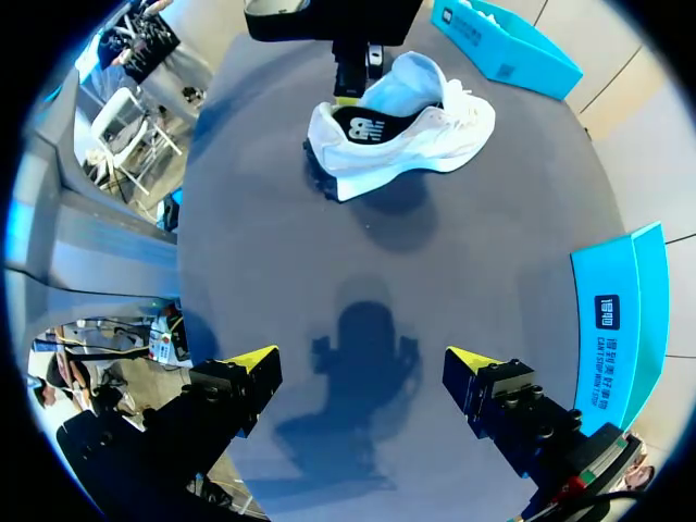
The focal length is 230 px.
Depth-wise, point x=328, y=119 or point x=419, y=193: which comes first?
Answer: point x=328, y=119
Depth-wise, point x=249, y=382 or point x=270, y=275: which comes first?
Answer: point x=249, y=382
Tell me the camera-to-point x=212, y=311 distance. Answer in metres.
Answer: 0.272 m
